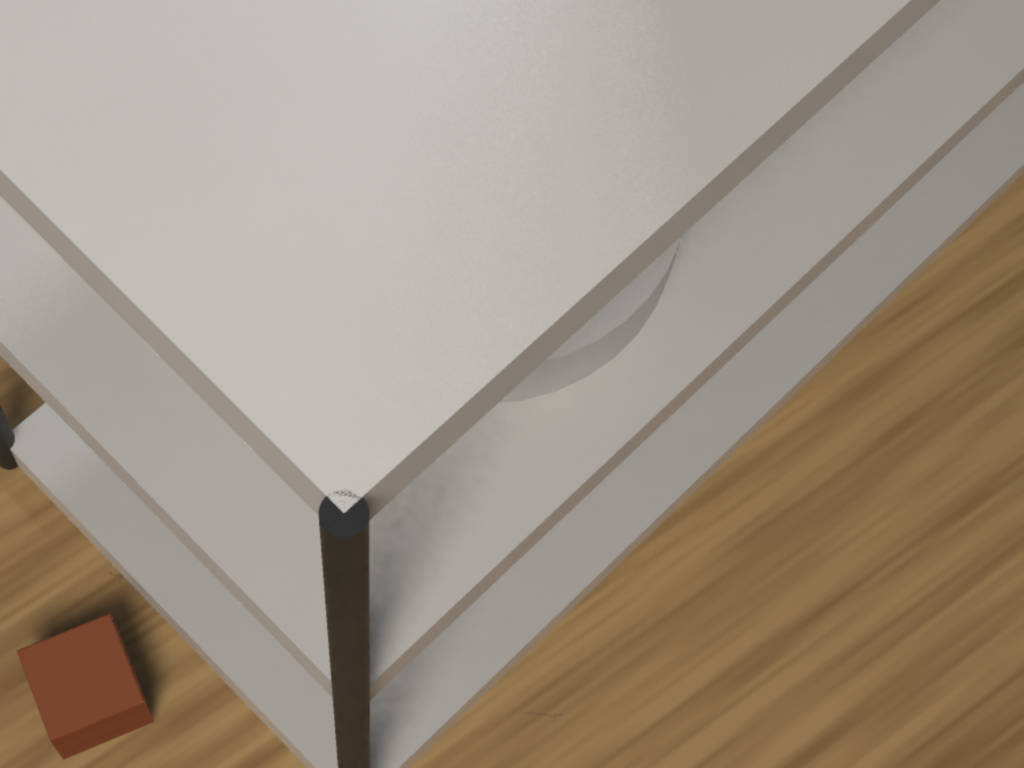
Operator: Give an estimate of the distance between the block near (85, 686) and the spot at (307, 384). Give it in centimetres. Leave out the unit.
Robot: 29.2
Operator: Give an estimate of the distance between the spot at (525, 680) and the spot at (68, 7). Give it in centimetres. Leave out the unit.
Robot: 33.4
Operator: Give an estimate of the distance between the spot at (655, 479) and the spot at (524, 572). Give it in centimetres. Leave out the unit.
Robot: 5.3
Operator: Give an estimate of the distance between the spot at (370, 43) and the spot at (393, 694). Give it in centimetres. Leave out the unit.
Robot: 30.0
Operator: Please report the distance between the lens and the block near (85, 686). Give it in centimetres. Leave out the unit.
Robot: 62.6
